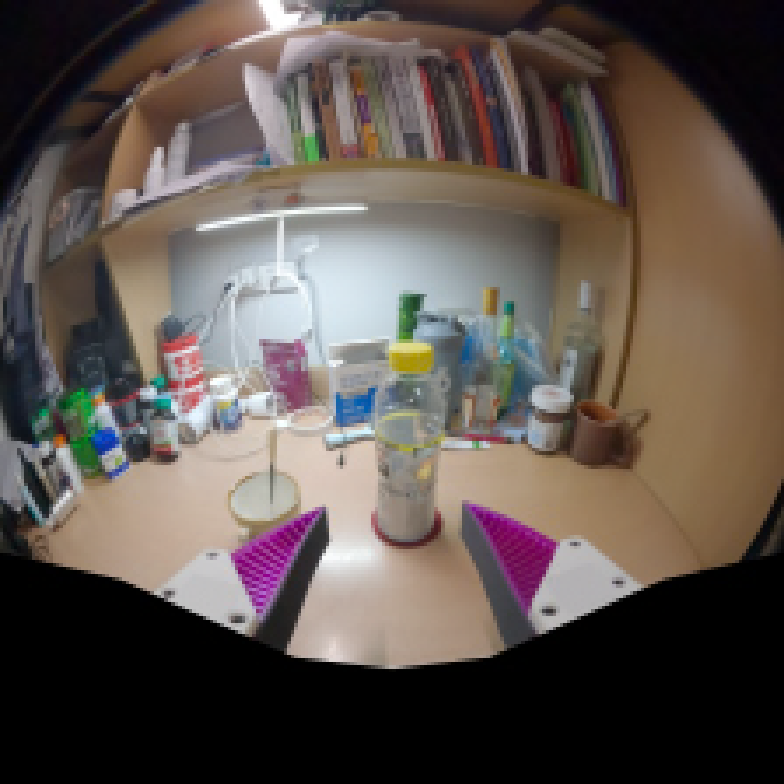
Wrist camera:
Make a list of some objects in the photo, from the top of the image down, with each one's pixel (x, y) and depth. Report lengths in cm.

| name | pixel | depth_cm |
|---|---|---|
| green glass bottle | [505, 351] | 58.0 |
| blue and white box | [358, 369] | 58.2 |
| clear bottle with yellow cap | [411, 404] | 27.0 |
| brown mug | [600, 432] | 44.0 |

